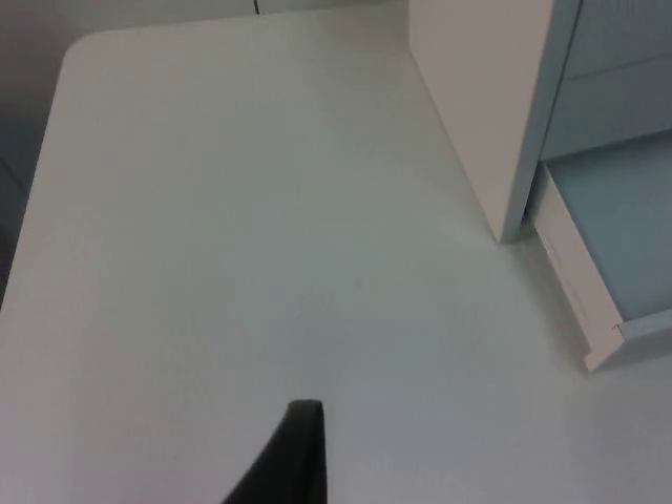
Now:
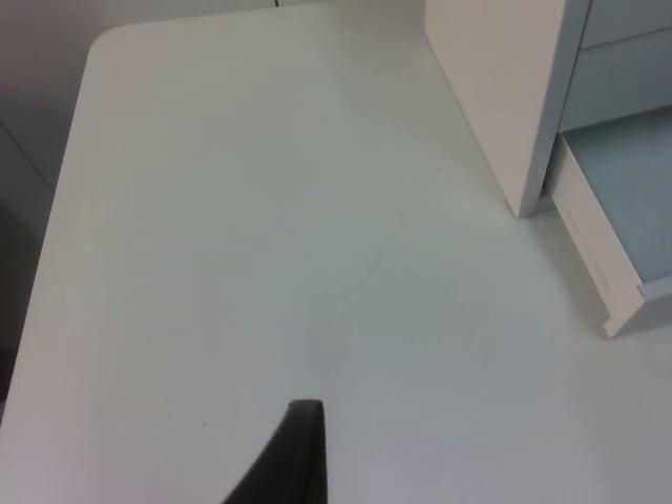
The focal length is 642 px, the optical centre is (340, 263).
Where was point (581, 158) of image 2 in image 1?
[562, 186]
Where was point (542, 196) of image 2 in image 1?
[524, 223]
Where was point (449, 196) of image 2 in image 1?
[430, 219]
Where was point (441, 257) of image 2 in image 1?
[419, 283]
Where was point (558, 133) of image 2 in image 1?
[540, 161]
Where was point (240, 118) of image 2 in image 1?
[218, 130]
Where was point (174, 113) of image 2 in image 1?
[150, 124]
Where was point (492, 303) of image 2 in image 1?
[470, 333]
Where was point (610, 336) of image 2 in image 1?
[590, 371]
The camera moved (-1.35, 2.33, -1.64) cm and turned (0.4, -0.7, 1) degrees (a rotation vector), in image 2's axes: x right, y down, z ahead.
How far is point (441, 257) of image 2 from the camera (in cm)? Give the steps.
Same point in image 1: (419, 283)
Lens distortion: small
Without the rotation = (419, 283) rotated by (-0.4, 0.7, -1) degrees = (427, 286)
Parallax in y = 286 - 257 = 29 px
Pixels from centre = 286 - 263 = 23 px
Depth = (focal length · move down - pixels from centre · move ahead) / parallax = (642 · 2.33 - 23 · (-1.64)) / 29 = (1495.86 - (-37.72)) / 29 = 1533.58 / 29 = 52.9 cm
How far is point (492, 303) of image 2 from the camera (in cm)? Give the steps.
Same point in image 1: (470, 333)
Lens distortion: small
Without the rotation = (470, 333) rotated by (-0.4, 0.7, -1) degrees = (480, 335)
Parallax in y = 335 - 303 = 32 px
Pixels from centre = 335 - 263 = 72 px
Depth = (focal length · move down - pixels from centre · move ahead) / parallax = (642 · 2.33 - 72 · (-1.64)) / 32 = (1495.86 - (-118.08)) / 32 = 1613.94 / 32 = 50.4 cm
